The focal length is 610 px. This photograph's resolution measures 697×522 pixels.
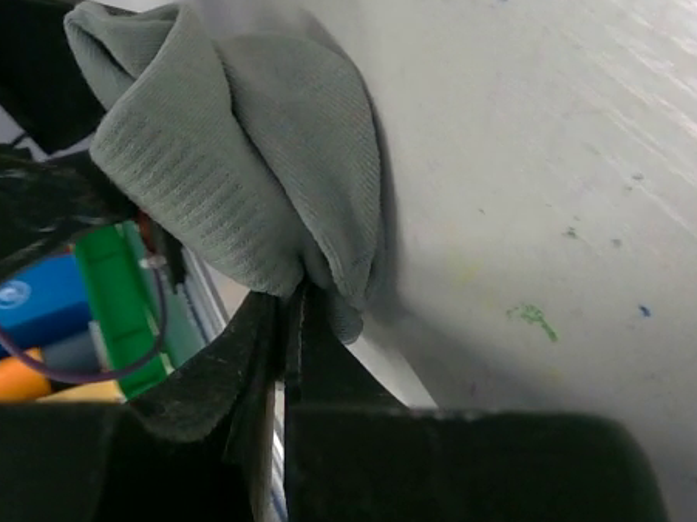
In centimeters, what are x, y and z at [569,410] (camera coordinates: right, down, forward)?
(3.3, 2.2, 9.4)

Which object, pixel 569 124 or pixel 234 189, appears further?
pixel 234 189

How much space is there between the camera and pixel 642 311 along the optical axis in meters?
0.074

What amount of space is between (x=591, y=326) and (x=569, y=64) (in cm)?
3.5

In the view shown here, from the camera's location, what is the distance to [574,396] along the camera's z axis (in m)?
0.092

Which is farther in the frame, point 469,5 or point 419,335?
point 419,335

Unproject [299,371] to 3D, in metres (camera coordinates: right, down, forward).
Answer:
(-0.007, 0.016, 0.089)

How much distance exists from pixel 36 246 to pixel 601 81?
0.370 feet

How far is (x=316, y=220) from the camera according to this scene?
0.400 feet

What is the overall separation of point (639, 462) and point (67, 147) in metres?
0.211

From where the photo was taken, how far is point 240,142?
118mm

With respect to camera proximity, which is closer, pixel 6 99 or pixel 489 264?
pixel 489 264

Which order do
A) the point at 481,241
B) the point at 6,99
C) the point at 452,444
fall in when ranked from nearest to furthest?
the point at 452,444 → the point at 481,241 → the point at 6,99

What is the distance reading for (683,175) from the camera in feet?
0.206

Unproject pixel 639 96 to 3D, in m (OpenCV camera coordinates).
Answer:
(0.030, -0.017, 0.064)

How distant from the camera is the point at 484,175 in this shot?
92mm

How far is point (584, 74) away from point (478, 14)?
0.019 m

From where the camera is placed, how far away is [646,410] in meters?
0.079

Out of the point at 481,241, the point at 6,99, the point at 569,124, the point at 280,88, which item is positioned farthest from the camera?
the point at 6,99

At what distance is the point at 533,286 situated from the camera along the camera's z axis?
3.57 inches

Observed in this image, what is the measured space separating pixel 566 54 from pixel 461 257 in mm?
43

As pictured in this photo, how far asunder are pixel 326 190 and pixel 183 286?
0.353 meters

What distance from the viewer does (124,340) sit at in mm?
735
